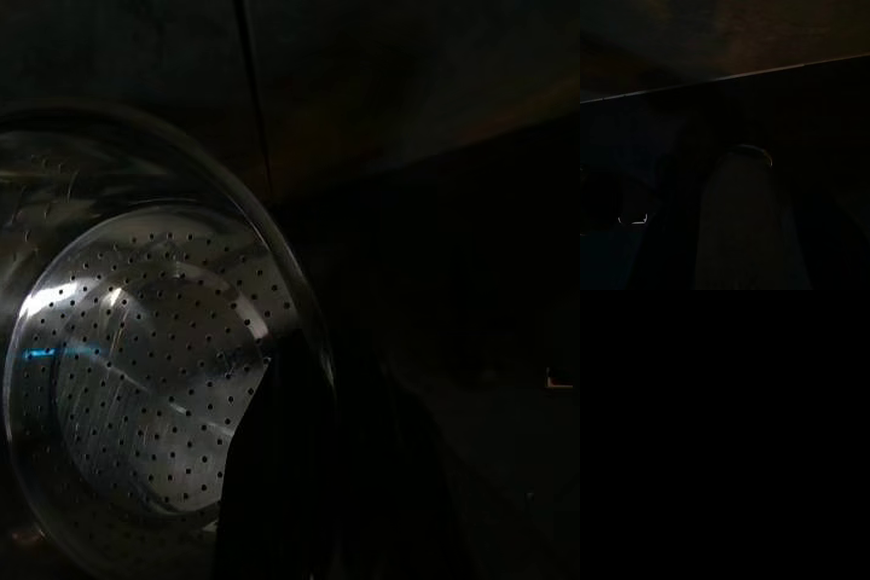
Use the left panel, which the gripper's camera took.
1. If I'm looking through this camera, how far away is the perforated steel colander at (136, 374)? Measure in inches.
6.8
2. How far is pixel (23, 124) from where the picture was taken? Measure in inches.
5.0
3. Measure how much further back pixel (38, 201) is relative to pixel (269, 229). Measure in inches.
3.0
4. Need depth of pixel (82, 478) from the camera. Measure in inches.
7.2
